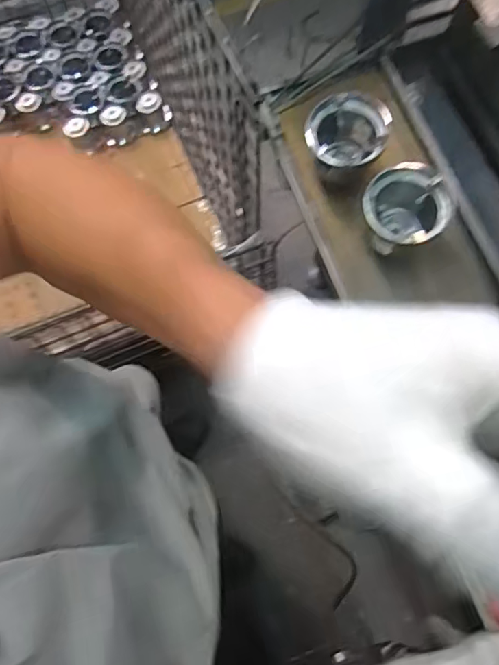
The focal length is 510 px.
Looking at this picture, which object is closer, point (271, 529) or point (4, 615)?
point (4, 615)

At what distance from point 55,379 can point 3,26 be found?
1.41 m

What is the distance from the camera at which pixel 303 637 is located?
1.13 metres

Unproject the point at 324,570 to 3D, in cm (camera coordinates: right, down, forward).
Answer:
(17.7, 56.1, 120.2)

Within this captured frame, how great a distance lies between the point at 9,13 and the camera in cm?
136.0

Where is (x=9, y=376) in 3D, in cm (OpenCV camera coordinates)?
(-13.7, 2.5, 29.2)

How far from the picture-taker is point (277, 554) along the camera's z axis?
125.2 centimetres

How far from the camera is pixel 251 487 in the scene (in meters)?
1.31

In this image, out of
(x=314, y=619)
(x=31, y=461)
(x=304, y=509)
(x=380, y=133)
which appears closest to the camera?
(x=31, y=461)

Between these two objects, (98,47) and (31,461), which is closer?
(31,461)

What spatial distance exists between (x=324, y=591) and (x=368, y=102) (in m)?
1.04

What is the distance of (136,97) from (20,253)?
114.6 centimetres

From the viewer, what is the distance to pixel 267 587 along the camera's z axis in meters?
1.23

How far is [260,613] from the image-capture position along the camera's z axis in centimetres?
119.9

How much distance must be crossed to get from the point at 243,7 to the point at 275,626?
191.0 centimetres

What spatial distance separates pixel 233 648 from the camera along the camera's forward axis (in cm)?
116.5

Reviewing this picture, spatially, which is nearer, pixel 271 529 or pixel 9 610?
pixel 9 610

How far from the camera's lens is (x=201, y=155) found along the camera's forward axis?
107.7 cm

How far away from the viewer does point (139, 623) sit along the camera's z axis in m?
0.28

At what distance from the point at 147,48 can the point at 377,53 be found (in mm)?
782

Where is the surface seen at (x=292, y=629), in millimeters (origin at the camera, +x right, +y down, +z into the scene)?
(96, 667, 1146)

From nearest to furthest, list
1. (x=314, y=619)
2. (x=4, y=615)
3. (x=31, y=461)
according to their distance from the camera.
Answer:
(x=4, y=615)
(x=31, y=461)
(x=314, y=619)

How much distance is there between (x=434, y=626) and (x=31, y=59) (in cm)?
150.5
